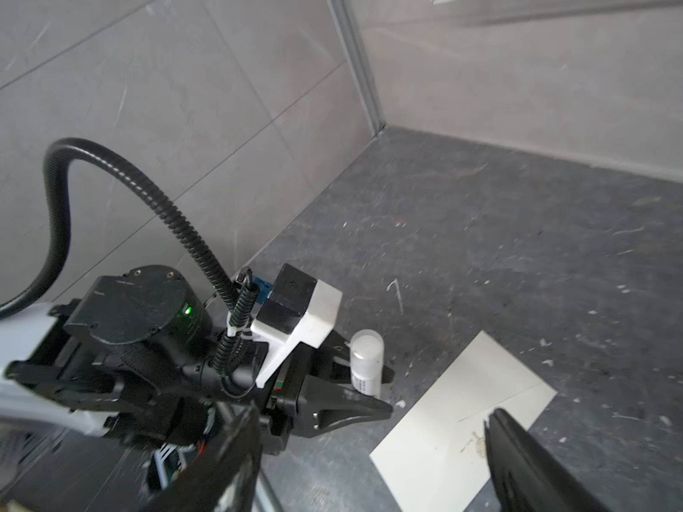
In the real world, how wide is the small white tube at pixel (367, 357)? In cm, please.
Roughly 3 cm
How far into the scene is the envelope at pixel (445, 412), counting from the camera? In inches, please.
Roughly 15 in
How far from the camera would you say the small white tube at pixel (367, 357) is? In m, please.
Roughly 0.22 m
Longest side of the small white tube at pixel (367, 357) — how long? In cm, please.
Roughly 5 cm
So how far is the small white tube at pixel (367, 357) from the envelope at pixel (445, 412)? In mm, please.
Roughly 215 mm
